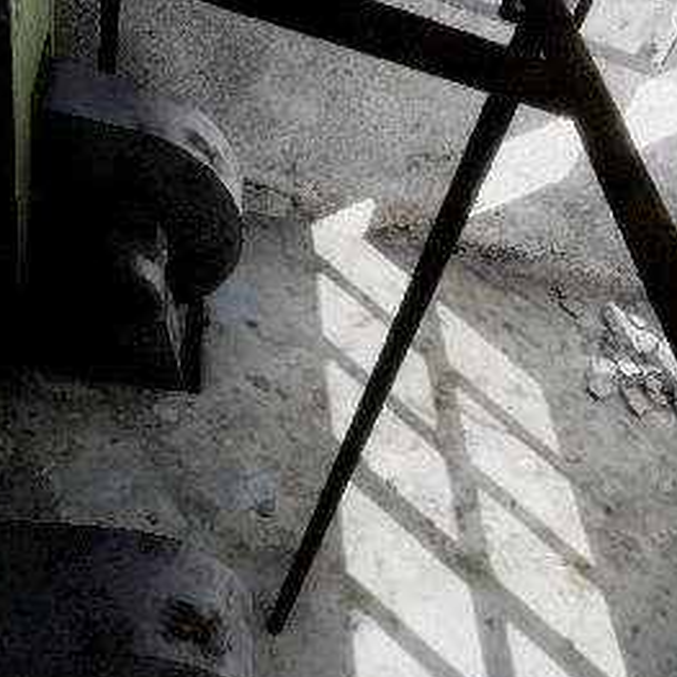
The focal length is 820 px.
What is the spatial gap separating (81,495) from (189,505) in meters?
0.77

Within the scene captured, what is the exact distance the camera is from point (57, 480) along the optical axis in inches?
253

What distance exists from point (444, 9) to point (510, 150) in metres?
1.62

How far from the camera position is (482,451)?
7850 millimetres

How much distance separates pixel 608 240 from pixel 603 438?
8.99 feet

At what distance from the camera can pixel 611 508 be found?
7.76 metres

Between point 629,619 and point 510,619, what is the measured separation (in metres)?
1.22

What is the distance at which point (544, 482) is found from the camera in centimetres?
777

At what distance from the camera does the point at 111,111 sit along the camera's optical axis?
21.4ft

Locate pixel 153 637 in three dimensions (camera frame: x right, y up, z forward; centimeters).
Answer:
(-83, -136, 368)

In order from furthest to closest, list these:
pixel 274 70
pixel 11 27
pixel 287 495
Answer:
pixel 274 70 > pixel 287 495 > pixel 11 27

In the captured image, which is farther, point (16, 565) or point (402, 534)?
point (402, 534)

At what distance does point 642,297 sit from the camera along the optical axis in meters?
10.7

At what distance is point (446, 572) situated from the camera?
21.9 ft

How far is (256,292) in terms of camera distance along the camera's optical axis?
28.3ft

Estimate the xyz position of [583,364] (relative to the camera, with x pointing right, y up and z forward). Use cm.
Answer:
(284, -31, 934)

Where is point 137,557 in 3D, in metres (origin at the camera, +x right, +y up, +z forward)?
(-0.93, -1.05, 3.94)

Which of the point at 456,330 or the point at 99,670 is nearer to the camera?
the point at 99,670

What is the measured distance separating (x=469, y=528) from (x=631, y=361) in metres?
3.63

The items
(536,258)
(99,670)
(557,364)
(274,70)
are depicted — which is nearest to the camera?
(99,670)

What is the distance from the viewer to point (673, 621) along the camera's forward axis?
6895 millimetres

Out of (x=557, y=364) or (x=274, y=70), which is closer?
(x=274, y=70)

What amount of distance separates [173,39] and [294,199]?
74.0 inches
